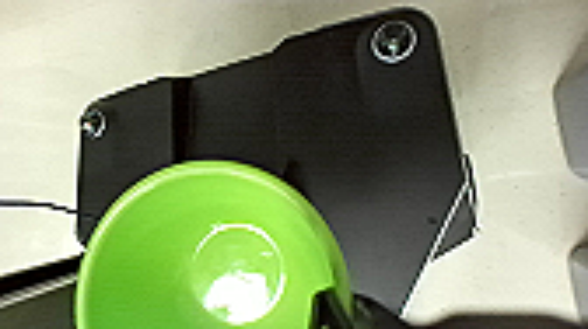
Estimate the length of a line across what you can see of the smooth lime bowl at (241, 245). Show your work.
Physical size ≈ 12.3 cm
Edge pixels: (89, 245), (337, 245)
Size in the image = 337 − 89 = 248 px
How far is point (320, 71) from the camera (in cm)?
43.9
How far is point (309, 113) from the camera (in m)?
0.436
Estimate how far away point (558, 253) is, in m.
0.580
